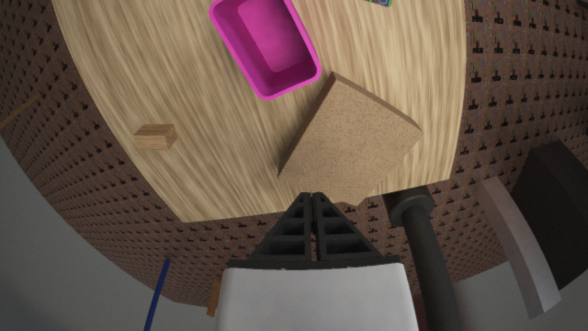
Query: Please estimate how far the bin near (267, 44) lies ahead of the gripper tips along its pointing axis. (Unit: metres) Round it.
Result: 0.14 metres
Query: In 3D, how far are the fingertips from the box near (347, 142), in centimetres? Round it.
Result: 12 centimetres
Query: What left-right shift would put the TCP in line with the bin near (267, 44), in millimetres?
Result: left by 39 millimetres
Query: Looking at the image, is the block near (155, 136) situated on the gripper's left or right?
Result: left
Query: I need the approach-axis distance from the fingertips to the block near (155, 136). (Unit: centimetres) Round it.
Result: 11 centimetres
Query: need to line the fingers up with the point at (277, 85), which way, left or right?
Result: left
